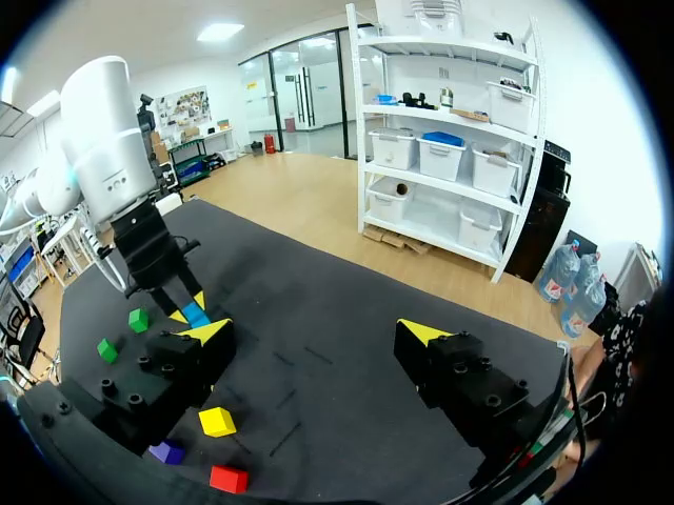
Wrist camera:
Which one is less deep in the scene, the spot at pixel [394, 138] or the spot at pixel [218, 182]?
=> The spot at pixel [394, 138].
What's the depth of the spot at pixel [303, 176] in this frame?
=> 2.80 metres.
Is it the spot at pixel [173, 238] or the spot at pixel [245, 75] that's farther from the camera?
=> The spot at pixel [245, 75].
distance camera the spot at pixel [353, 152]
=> 3.21 metres.
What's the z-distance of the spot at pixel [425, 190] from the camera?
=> 1.65 metres.
